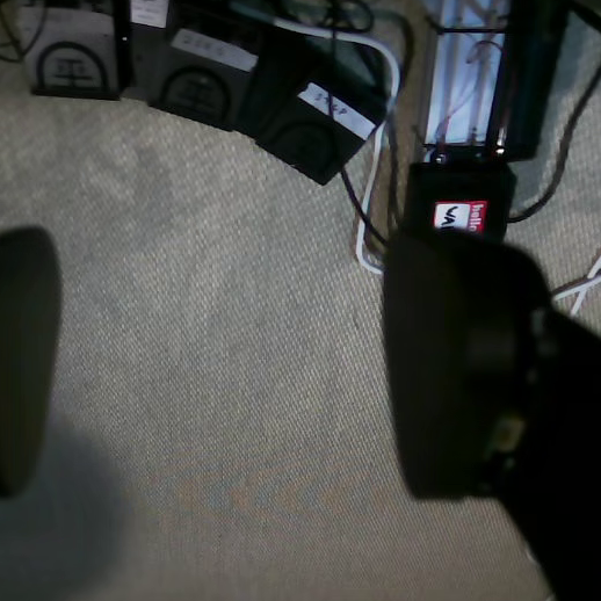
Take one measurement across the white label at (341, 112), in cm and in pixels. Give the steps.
Physical size ≈ 8.1 cm
Edge pixels: (305, 89), (370, 131)
Size in the image = sqrt((370 - 305)^2 + (131 - 89)^2) = 77 px
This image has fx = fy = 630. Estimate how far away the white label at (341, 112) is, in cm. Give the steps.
Distance = focal length * physical size / size in the image = 630 * 8.1 / 77 = 66.3 cm
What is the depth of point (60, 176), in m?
0.73
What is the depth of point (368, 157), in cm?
68.0
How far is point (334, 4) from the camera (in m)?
0.59
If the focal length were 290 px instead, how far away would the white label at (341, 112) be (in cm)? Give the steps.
Distance = focal length * physical size / size in the image = 290 * 8.1 / 77 = 30.5 cm
